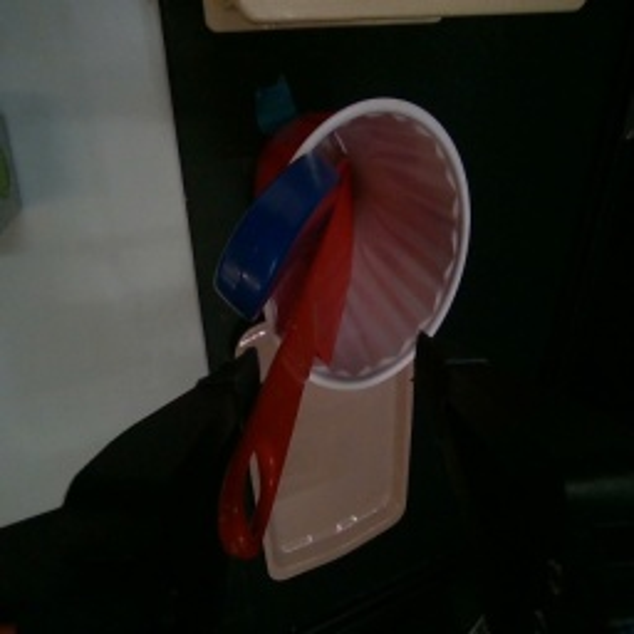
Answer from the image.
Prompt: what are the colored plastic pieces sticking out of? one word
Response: cup

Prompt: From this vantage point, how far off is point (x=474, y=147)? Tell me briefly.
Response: Point (x=474, y=147) sits 0.314 m from the camera.

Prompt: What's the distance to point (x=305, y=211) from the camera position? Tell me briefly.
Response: Measured from the camera, point (x=305, y=211) is 0.124 m away.

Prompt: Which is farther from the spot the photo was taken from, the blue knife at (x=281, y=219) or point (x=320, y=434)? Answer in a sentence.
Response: From the camera's viewpoint, the farther of the blue knife at (x=281, y=219) and point (x=320, y=434) is point (x=320, y=434).

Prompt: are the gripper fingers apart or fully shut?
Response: The gripper fingers are apart.

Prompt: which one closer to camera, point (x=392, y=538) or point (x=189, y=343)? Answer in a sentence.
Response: Of point (x=392, y=538) and point (x=189, y=343), the camera is closer to point (x=189, y=343).

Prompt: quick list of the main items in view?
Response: fluted white cup, red and blue plastic pieces, beige boards

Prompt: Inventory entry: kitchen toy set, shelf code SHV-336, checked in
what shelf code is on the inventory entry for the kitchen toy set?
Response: SHV-336

